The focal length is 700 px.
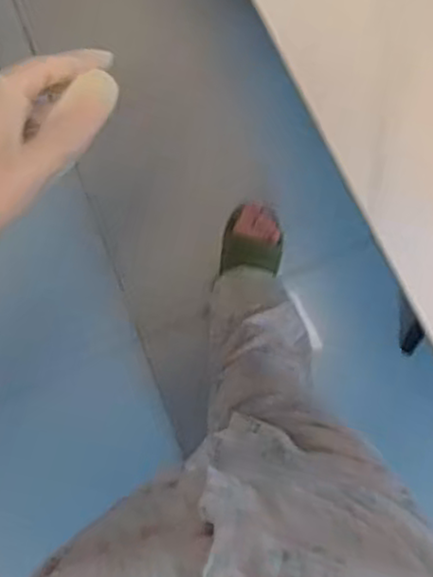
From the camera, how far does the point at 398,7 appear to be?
0.572 m

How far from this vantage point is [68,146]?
1.162 ft

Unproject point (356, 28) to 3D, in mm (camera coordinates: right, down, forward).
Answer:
(122, -227, 574)

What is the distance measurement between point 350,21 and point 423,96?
0.316 ft

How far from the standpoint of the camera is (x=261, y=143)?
4.326 ft

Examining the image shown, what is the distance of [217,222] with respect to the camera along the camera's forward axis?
136.0 centimetres

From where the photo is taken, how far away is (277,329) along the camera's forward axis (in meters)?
1.050

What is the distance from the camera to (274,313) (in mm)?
1098

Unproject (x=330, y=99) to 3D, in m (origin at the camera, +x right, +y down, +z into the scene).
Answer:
(0.095, -0.159, 0.562)

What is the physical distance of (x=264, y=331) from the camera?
103.1cm

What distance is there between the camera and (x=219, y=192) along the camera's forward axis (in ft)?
4.431

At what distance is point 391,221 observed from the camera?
1.854 ft

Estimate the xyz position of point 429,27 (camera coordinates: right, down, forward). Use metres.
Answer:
(0.185, -0.226, 0.564)
